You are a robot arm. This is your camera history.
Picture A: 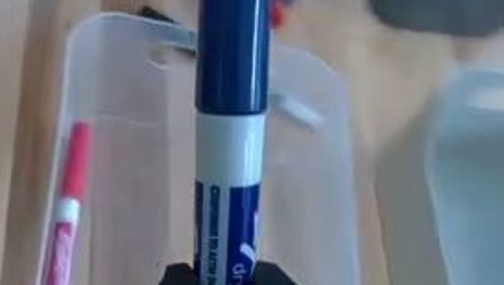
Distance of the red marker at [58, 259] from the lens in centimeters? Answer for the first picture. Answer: 28.3 cm
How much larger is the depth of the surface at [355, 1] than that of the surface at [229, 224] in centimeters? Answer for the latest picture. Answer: 37.5 cm
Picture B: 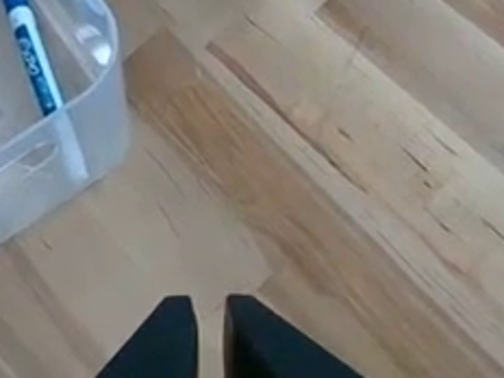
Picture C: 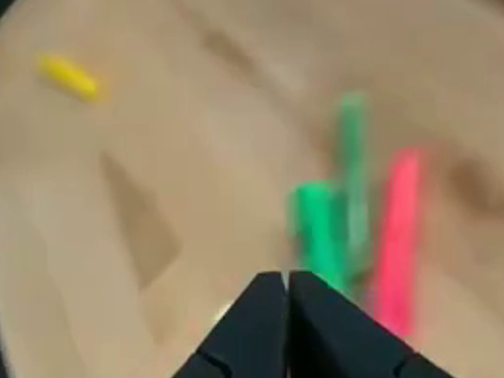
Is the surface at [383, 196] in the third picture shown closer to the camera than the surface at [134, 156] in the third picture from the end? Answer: yes
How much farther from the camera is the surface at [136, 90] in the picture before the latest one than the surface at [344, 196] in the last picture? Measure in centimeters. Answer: 4.6 cm
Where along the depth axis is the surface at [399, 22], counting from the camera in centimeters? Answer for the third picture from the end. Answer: 46.6 cm
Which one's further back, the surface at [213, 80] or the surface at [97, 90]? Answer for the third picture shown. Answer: the surface at [97, 90]
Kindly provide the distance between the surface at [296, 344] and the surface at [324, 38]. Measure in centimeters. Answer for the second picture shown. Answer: 25.4 cm
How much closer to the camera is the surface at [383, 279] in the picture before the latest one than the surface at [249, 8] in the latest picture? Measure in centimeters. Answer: 7.8 cm
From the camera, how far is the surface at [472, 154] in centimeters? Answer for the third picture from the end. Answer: 42.6 cm
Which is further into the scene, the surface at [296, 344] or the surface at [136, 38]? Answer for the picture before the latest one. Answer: the surface at [136, 38]
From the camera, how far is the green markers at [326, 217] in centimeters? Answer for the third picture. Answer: 26.4 cm
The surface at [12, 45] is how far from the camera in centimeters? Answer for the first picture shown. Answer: 34.4 cm
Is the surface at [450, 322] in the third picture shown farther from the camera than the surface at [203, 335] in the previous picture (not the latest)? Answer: no
